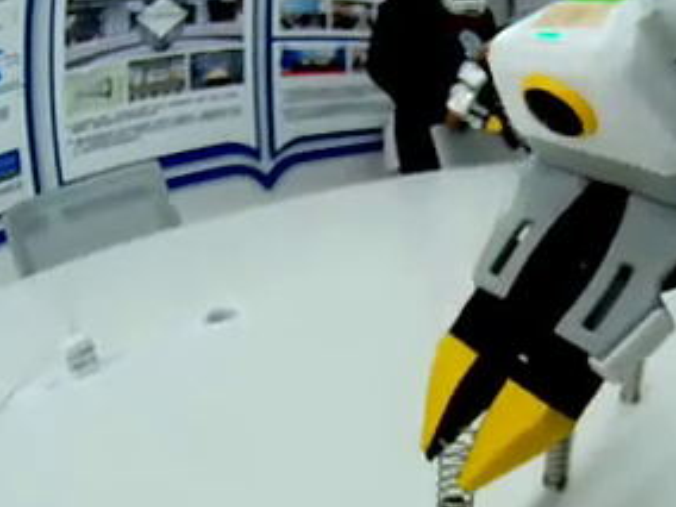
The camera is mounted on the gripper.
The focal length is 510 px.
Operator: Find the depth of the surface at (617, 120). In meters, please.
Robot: 0.127 metres
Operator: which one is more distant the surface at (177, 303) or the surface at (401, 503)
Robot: the surface at (177, 303)
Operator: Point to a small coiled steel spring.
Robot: (455, 458)
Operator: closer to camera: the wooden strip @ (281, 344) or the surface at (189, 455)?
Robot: wooden strip not visible
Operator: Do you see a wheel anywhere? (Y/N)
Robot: N
